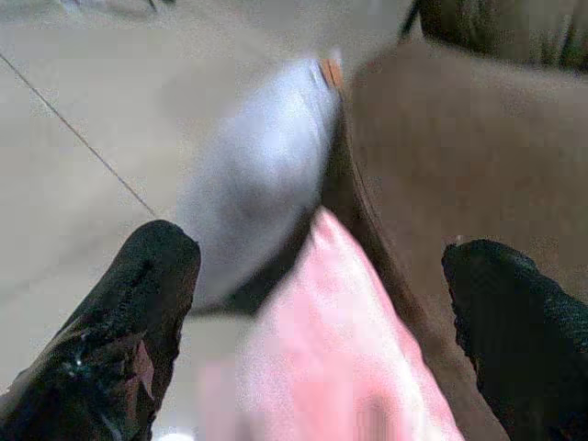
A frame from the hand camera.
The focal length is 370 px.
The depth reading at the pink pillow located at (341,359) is 10 in.
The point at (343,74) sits 16 in from the camera.
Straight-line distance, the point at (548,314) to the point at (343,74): 15 in.
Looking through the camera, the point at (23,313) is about 21 in away.
